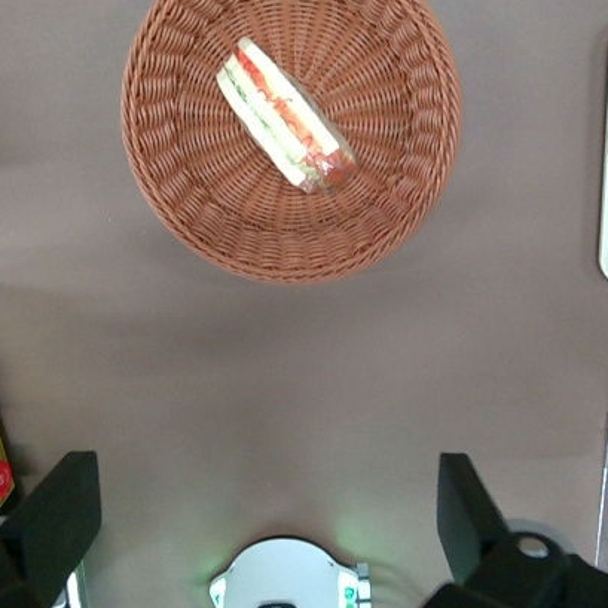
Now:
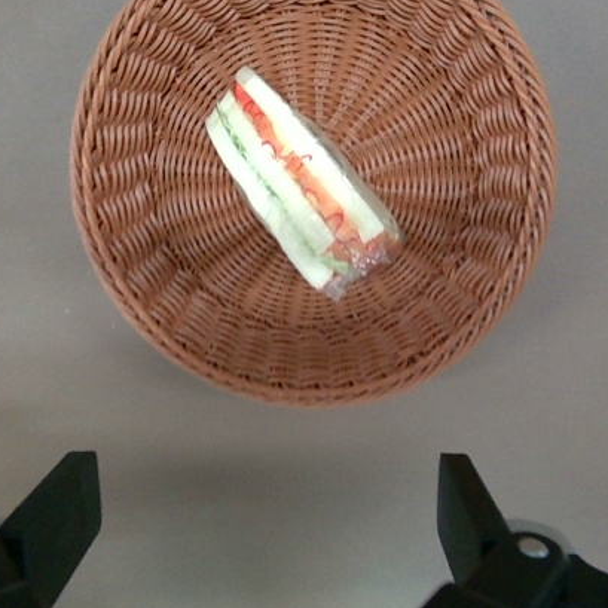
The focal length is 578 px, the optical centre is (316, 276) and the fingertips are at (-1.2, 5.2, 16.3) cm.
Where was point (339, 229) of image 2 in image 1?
[310, 146]
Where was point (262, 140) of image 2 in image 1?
[257, 89]
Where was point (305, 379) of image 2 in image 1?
[288, 264]
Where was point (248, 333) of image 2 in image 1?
[246, 233]
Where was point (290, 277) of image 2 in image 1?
[277, 191]
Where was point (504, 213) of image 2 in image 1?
[428, 143]
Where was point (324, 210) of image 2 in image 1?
[300, 135]
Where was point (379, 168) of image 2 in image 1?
[340, 111]
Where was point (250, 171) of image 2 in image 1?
[249, 110]
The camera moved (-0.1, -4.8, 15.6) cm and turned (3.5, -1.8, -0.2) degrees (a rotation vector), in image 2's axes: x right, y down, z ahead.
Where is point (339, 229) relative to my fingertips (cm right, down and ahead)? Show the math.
Same point in image 1: (310, 146)
Lens distortion: small
Without the rotation = (310, 146) rotated by (-3.5, 1.8, 0.2) degrees = (329, 183)
Disparity in y = 183 - 229 = -46 px
Pixels from centre = 183 - 276 = -93 px
Depth = (focal length · move down - pixels from centre · move ahead) / disparity = (578 · (-4.8) - (-93) · 15.6) / (-46) = (-2774.4 - (-1450.8)) / (-46) = -1323.6 / (-46) = 28.8 cm
Right of the camera = (x - centre x) · depth / focal length = (339 - 316) · 28.8 / 578 = 1.1 cm
Down from the camera = (y - centre y) · depth / focal length = (229 - 276) · 28.8 / 578 = -2.3 cm
From the fingertips = (right, down, depth) - fingertips = (1.1, -2.3, 28.8) - (-1.2, 5.2, 16.3) = (2.3, -7.5, 12.5) cm
Is that point where the fingertips would close? no
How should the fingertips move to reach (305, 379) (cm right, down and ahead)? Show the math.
Same point in image 1: (288, 264)
Lens distortion: small
Without the rotation = (288, 264) rotated by (-3.5, 1.8, 0.2) degrees = (306, 299)
Disparity in y = 299 - 379 = -80 px
Pixels from centre = 299 - 276 = 23 px
Depth = (focal length · move down - pixels from centre · move ahead) / disparity = (578 · (-4.8) - 23 · 15.6) / (-80) = (-2774.4 - 358.8) / (-80) = -3133.2 / (-80) = 39.2 cm
Right of the camera = (x - centre x) · depth / focal length = (305 - 316) · 39.2 / 578 = -0.7 cm
Down from the camera = (y - centre y) · depth / focal length = (379 - 276) · 39.2 / 578 = 7.0 cm
From the fingertips = (right, down, depth) - fingertips = (-0.7, 7.0, 39.2) - (-1.2, 5.2, 16.3) = (0.5, 1.8, 22.9) cm
Is that point where the fingertips would close? no
